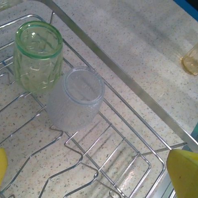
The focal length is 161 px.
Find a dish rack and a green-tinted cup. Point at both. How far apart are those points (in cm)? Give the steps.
Dish rack: pixel (116, 68), depth ≈ 19.6 cm
Green-tinted cup: pixel (39, 55), depth ≈ 18.1 cm
Difference across the image ≈ 9.2 cm
Depth difference = 19.6 - 18.1 = 1.5 cm
Distance = √(difference across the image² + depth difference²) = √(9.2² + 1.5²) = 9.3 cm
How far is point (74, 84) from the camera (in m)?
0.18
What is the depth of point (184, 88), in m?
0.36
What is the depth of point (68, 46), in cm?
31.9
